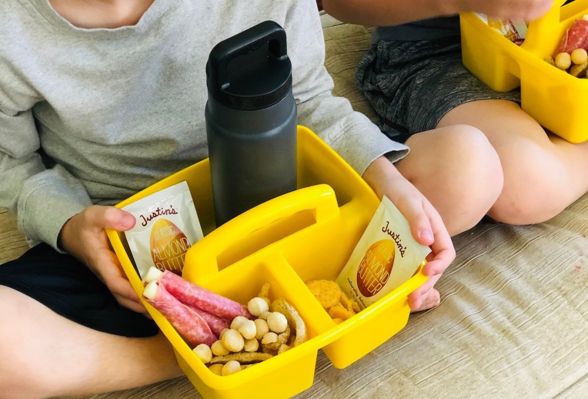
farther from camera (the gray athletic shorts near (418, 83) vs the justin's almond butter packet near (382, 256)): the gray athletic shorts
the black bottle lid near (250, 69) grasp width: 0.080 m
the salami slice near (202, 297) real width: 0.021 m
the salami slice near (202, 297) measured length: 0.103 m
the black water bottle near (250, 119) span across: 0.090 m
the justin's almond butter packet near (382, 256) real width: 0.069 m
